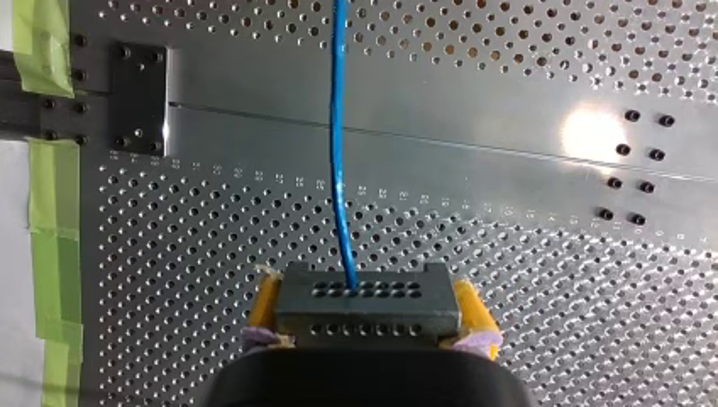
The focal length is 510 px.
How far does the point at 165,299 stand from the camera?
1.724 feet

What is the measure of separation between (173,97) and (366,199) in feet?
0.66

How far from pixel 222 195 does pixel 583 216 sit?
0.34 metres

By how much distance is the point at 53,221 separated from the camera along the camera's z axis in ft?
1.68

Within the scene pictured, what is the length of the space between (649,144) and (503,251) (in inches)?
6.20

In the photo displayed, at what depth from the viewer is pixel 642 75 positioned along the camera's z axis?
44.0 centimetres

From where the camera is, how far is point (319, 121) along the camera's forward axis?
1.538 feet

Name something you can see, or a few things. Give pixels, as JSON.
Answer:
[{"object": "blue cable", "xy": [339, 144]}, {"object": "dark grey connector", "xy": [364, 314]}]

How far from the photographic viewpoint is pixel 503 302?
50.2 centimetres

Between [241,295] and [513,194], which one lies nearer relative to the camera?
[513,194]

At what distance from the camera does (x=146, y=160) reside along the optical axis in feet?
1.60

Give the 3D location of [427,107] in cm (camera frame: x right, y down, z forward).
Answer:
(6.0, -9.9, 45.9)

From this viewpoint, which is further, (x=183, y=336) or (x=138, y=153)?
(x=183, y=336)

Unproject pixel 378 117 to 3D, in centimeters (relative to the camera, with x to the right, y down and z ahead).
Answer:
(1.6, -9.1, 46.5)

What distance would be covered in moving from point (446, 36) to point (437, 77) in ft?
0.11

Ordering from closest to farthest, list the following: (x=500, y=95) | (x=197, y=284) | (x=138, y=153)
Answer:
(x=500, y=95), (x=138, y=153), (x=197, y=284)

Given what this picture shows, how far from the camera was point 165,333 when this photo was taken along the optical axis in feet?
1.76

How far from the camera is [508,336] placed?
51.1 centimetres
